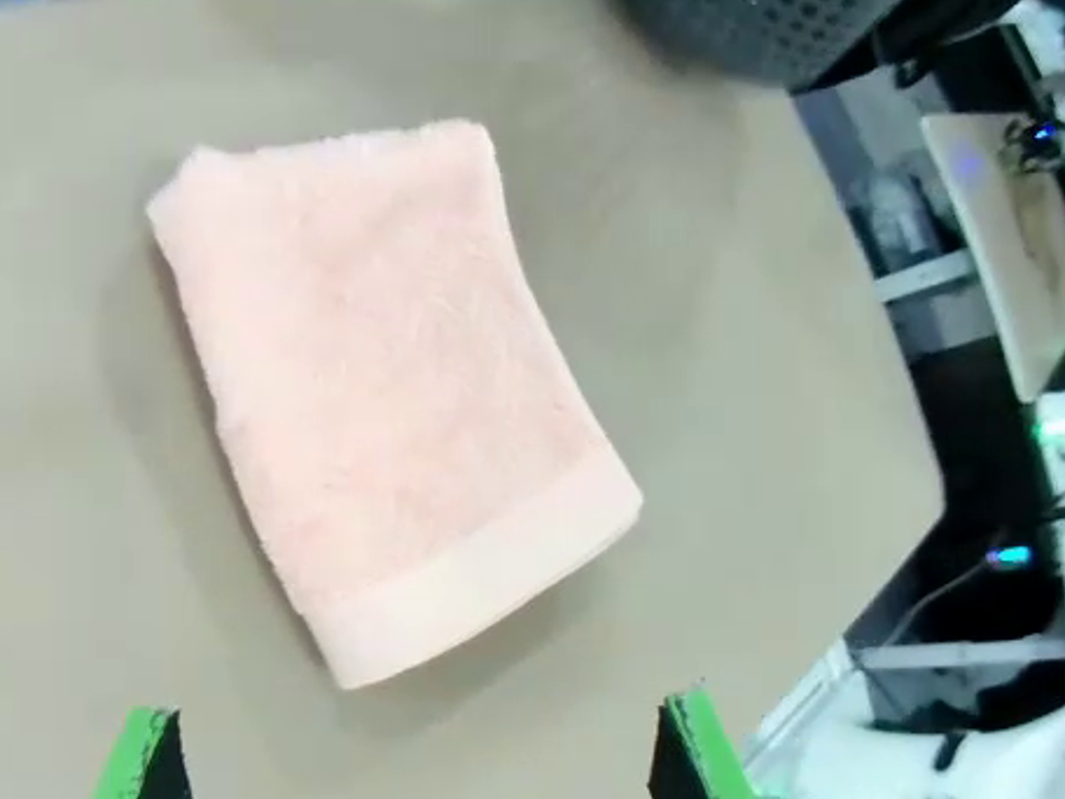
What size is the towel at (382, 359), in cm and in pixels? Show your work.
True size ≈ 24.2 cm
Edges: (292, 145), (494, 623)
Size in the image = √((494 - 292)² + (623 - 145)²) = 519 px
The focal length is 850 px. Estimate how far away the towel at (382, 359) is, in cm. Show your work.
Depth = focal length · true size / size in the image = 850 · 24.2 / 519 = 39.6 cm
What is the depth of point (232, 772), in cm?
36.8
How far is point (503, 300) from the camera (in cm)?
43.2
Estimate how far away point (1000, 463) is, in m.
1.477
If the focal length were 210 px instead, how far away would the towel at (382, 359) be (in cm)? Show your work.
Depth = focal length · true size / size in the image = 210 · 24.2 / 519 = 9.8 cm
